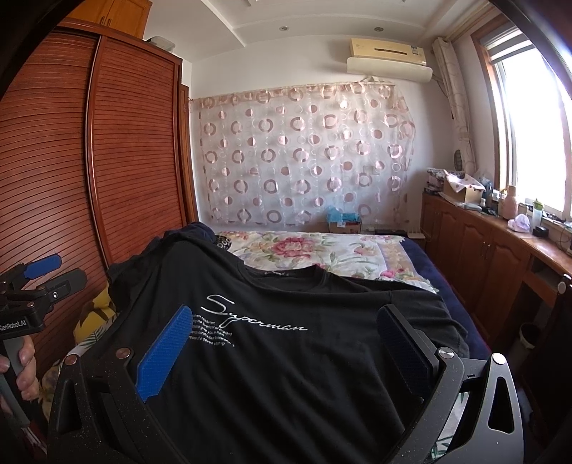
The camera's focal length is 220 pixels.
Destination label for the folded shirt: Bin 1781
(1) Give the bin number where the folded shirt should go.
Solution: Bin 1781
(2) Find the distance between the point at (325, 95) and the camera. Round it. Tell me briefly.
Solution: The depth is 6 feet.
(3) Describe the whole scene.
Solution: This is a bedroom with a black T-shirt spread out over a bed that has a floral cover. A reddish-brown slatted wardrobe stands on the left, and wooden cabinets with items on top run along the right under a bright window. A patterned curtain hangs on the far wall, with a white air conditioner above it.
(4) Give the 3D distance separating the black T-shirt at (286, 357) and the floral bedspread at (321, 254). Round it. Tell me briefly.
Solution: 3 feet or so.
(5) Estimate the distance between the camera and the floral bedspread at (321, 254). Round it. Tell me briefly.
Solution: I'd say 4 feet.
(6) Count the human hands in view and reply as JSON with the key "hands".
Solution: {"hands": 1}
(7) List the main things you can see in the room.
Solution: A bed, a black T-shirt, a slatted wardrobe, a patterned curtain, an air conditioner, wooden cabinets and a window.
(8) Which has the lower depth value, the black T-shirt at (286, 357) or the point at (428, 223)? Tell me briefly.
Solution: Pretty sure it's the black T-shirt at (286, 357).
